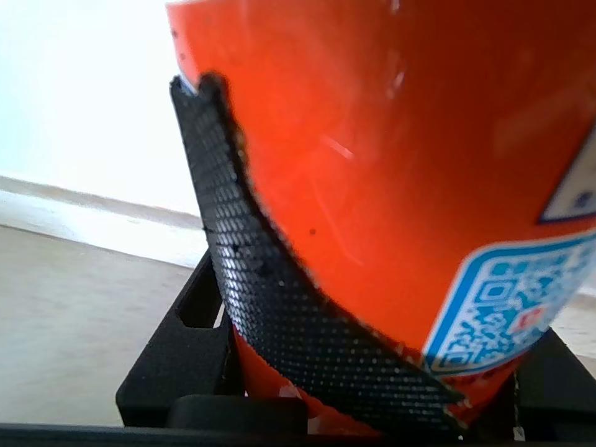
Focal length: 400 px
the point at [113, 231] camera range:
0.291 m.
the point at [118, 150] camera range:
0.237 m.
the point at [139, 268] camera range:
0.297 m.
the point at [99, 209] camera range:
0.280 m.
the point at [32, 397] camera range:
0.233 m.
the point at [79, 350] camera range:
0.254 m.
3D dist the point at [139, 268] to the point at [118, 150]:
0.097 m.
